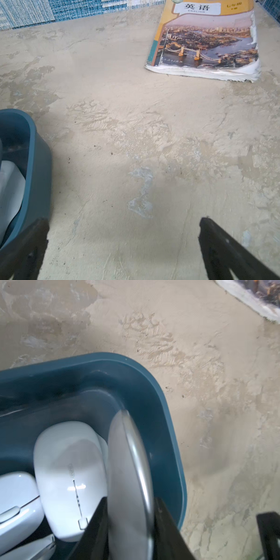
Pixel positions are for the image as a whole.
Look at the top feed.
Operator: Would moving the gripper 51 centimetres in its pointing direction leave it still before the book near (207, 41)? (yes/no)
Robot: No.
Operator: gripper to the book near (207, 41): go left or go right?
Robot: right
